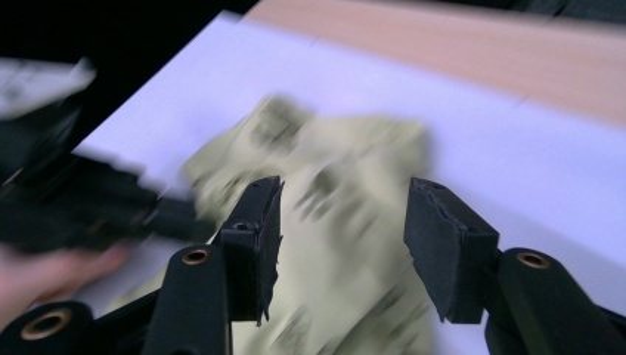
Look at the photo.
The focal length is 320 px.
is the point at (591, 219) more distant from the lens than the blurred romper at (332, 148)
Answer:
Nope.
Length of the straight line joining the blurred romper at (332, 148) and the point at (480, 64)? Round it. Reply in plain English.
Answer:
I'd say 0.14 meters.
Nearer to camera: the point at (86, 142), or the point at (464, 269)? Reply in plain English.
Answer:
The point at (464, 269) is nearer.
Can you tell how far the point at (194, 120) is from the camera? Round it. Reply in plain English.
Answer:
Maybe 0.33 meters.
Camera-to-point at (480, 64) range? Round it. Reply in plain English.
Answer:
It's about 0.25 meters away.
